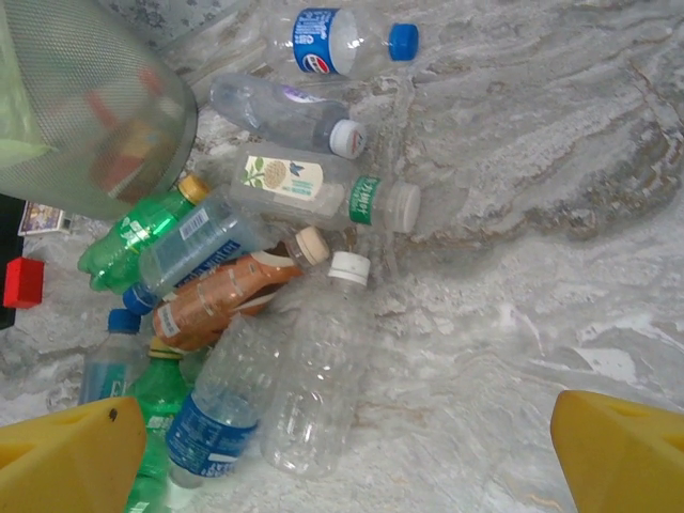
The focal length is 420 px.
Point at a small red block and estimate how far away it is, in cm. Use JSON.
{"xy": [22, 280], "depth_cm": 53.3}
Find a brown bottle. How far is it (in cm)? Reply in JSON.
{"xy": [241, 285], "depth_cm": 35.3}
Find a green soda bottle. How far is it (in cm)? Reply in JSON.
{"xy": [110, 259], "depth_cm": 42.8}
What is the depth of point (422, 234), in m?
0.349
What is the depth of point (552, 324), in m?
0.292
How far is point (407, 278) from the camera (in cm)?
34.5
